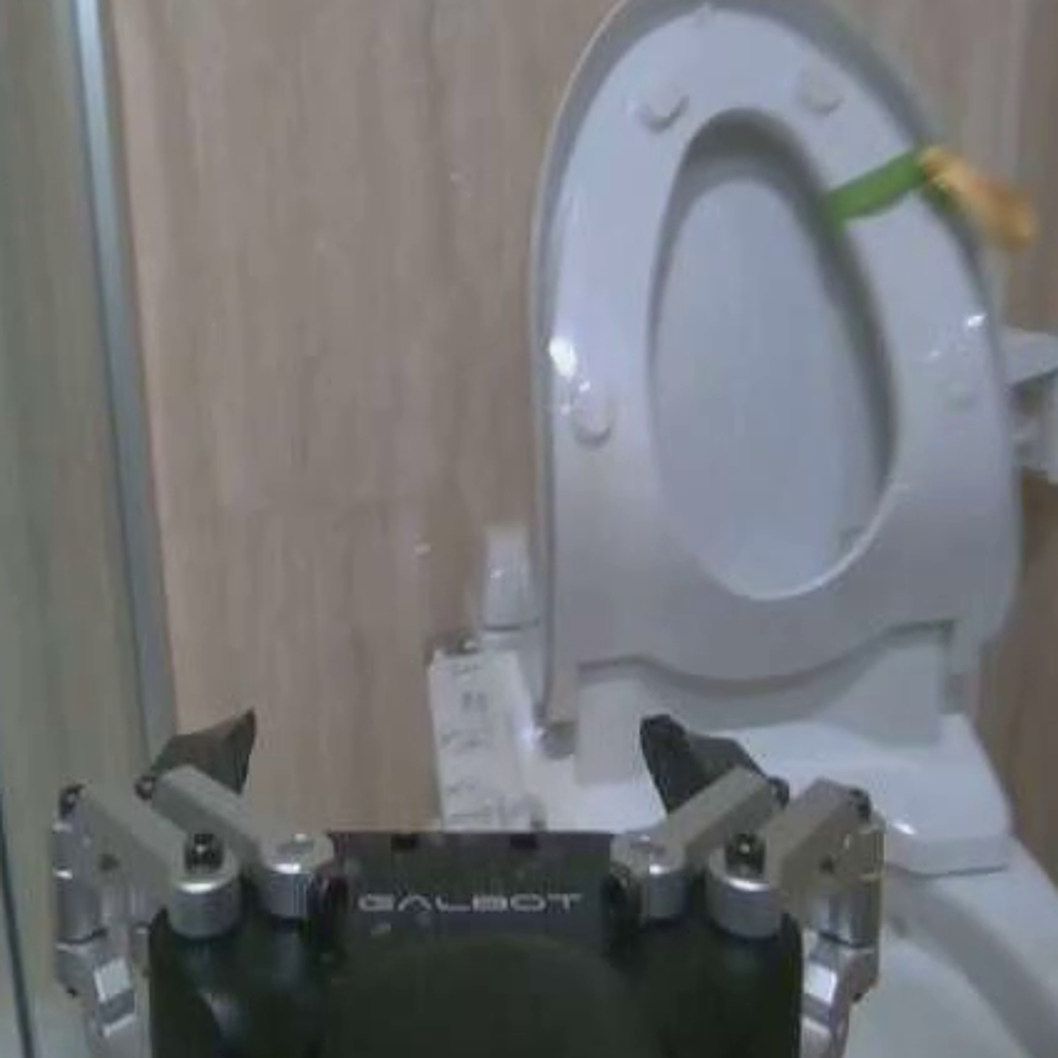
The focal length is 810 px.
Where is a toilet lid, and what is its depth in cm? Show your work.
Position in the image: (772, 399)
Edge pixels: (539, 345), (994, 330)
Size in the image = sqrt((994 - 539)^2 + (345 - 330)^2) = 455 px
Physical size: about 37.0 cm
Depth = focal length * physical size / size in the image = 810 * 37.0 / 455 = 65.9 cm
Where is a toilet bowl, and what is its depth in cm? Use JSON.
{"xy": [767, 556], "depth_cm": 72.5}
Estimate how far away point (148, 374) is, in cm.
96.8
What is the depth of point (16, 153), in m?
0.841
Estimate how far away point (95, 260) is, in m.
0.917
